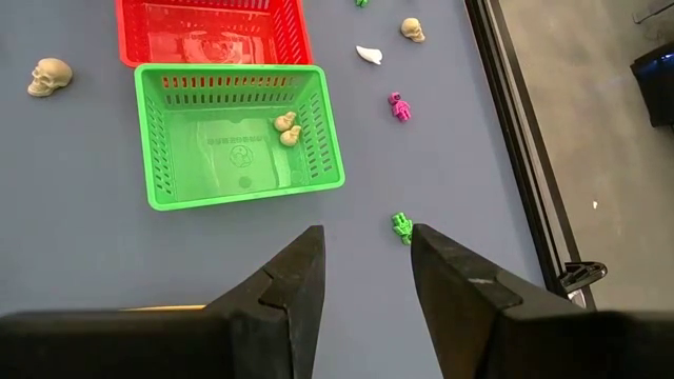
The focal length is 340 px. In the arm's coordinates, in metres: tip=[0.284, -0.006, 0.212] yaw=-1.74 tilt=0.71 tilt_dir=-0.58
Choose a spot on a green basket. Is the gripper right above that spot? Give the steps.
Green basket: pixel (218, 161)
Where the gripper would land: (269, 273)
Error right in the picture ≈ -0.053 m
Error up in the picture ≈ 0.100 m
Picture right, in the arm's axes = (cos(yaw), sin(yaw)) = (cos(-1.74), sin(-1.74)) = (-0.168, -0.986)
Picture up, in the arm's axes = (-sin(yaw), cos(yaw)) = (0.986, -0.168)
Move = error right · picture right + error up · picture up = -0.053 · (-0.168, -0.986) + 0.100 · (0.986, -0.168) = (0.108, 0.035) m
New position = tip + move = (0.284, -0.006) + (0.108, 0.035) = (0.392, 0.029) m
Length of the move = √(0.108² + 0.035²) = 0.114 m
Lined up (within 0.02 m)? 0.114 ≥ 0.02, so no
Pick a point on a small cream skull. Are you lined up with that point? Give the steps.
Small cream skull: pixel (53, 73)
Where the gripper would land: (269, 273)
Error right in the picture ≈ -0.183 m
Error up in the picture ≈ 0.150 m
Picture right, in the arm's axes = (cos(yaw), sin(yaw)) = (cos(-1.74), sin(-1.74)) = (-0.168, -0.986)
Picture up, in the arm's axes = (-sin(yaw), cos(yaw)) = (0.986, -0.168)
Move = error right · picture right + error up · picture up = -0.183 · (-0.168, -0.986) + 0.150 · (0.986, -0.168) = (0.179, 0.155) m
New position = tip + move = (0.284, -0.006) + (0.179, 0.155) = (0.463, 0.149) m
Length of the move = √(0.179² + 0.155²) = 0.237 m
Lined up (within 0.02 m)? 0.237 ≥ 0.02, so no
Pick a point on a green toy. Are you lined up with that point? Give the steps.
Green toy: pixel (403, 222)
Where the gripper would land: (269, 273)
Error right in the picture ≈ 0.138 m
Error up in the picture ≈ 0.054 m
Picture right, in the arm's axes = (cos(yaw), sin(yaw)) = (cos(-1.74), sin(-1.74)) = (-0.168, -0.986)
Picture up, in the arm's axes = (-sin(yaw), cos(yaw)) = (0.986, -0.168)
Move = error right · picture right + error up · picture up = 0.138 · (-0.168, -0.986) + 0.054 · (0.986, -0.168) = (0.030, -0.145) m
New position = tip + move = (0.284, -0.006) + (0.030, -0.145) = (0.314, -0.151) m
Length of the move = √(0.030² + (-0.145)²) = 0.148 m
Lined up (within 0.02 m)? 0.148 ≥ 0.02, so no
